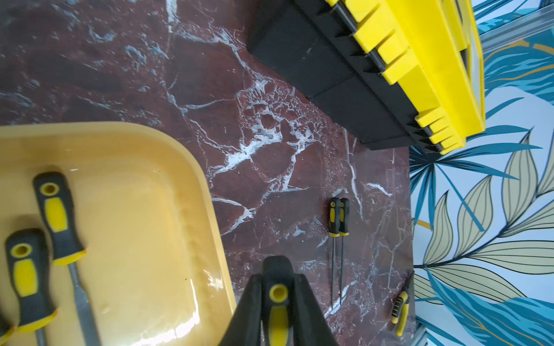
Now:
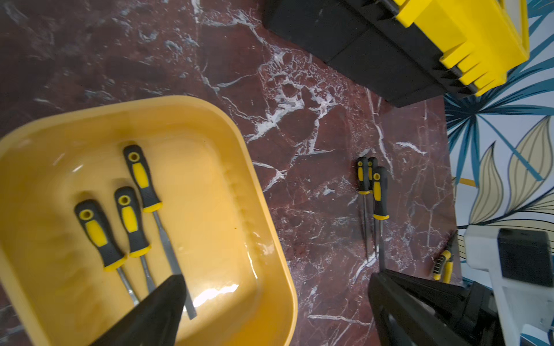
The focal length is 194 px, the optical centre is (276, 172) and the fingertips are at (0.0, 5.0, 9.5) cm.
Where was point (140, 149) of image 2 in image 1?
[63, 177]
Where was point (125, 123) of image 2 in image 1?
[46, 146]
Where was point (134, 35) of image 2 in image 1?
[80, 31]
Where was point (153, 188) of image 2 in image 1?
[75, 231]
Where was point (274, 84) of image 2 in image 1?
[252, 112]
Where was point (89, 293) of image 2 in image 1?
out of view
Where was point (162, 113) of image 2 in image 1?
[98, 140]
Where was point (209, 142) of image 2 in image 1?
[164, 174]
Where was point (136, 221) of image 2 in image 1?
[36, 279]
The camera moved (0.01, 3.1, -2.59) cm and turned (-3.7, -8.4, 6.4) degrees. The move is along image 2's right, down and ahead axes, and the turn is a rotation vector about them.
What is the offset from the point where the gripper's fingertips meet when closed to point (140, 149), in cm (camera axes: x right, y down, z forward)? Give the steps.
In image 1: (63, 177)
Lens distortion: small
Without the rotation = (63, 177) rotated by (3.7, 8.4, -6.4) degrees = (119, 184)
Disparity in y = 184 − 149 = 35 px
Pixels from centre = 184 − 172 = 12 px
Depth = (focal length × move down − pixels from centre × move ahead) / disparity = (194 × 3.1 − 12 × (-2.59)) / 35 = (601.4 − (-31.08)) / 35 = 632.48 / 35 = 18.1 cm
Right of the camera = (x − centre x) × depth / focal length = (140 − 276) × 18.1 / 194 = -12.7 cm
Down from the camera = (y − centre y) × depth / focal length = (149 − 172) × 18.1 / 194 = -2.1 cm
From the fingertips = (right, down, depth) − fingertips = (-12.7, -2.1, 18.1) − (0.0, 5.0, 9.5) = (-12.7, -7.1, 8.6) cm
Between the fingers? no
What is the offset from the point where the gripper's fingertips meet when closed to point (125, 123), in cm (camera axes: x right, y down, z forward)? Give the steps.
In image 1: (46, 146)
Lens distortion: small
Without the rotation = (46, 146) rotated by (3.7, 8.4, -6.4) degrees = (102, 159)
Disparity in y = 159 − 123 = 36 px
Pixels from centre = 159 − 172 = -13 px
Depth = (focal length × move down − pixels from centre × move ahead) / disparity = (194 × 3.1 − (-13) × (-2.59)) / 36 = (601.4 − 33.67) / 36 = 567.73 / 36 = 15.8 cm
Right of the camera ≈ -12.3 cm
Down from the camera ≈ -3.7 cm
From the fingertips = (right, down, depth) − fingertips = (-12.3, -3.7, 15.8) − (0.0, 5.0, 9.5) = (-12.3, -8.7, 6.3) cm
Between the fingers? no
